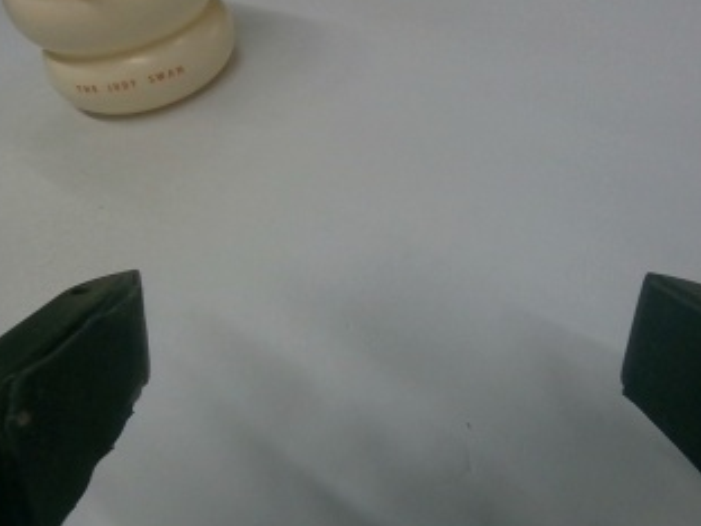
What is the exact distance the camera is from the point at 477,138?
0.681ft

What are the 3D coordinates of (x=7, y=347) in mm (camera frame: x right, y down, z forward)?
(-46, 11, 63)

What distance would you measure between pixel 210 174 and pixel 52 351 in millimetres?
161

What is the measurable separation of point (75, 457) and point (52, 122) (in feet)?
0.817

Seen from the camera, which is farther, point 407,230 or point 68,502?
point 407,230

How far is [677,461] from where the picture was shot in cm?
12.2

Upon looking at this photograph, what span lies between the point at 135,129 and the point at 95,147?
21 millimetres

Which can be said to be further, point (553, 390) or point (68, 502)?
point (553, 390)

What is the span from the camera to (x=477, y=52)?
0.824ft

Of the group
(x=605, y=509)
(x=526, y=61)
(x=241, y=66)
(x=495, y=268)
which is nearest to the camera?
(x=605, y=509)

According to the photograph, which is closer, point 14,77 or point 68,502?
point 68,502

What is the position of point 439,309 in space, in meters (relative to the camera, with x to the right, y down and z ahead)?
(0.028, 0.015, 0.157)

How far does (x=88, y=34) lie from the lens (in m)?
0.209

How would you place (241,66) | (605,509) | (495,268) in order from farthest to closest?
(241,66) > (495,268) > (605,509)

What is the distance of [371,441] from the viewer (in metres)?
0.133

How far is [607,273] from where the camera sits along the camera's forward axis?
0.519 ft

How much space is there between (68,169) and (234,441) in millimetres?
167

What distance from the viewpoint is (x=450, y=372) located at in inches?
5.63

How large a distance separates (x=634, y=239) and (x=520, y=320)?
52 mm

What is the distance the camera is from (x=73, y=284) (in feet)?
0.597

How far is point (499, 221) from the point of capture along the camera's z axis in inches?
6.99

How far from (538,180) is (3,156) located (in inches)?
10.07

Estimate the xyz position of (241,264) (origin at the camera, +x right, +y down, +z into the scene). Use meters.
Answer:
(-0.040, 0.000, 0.179)
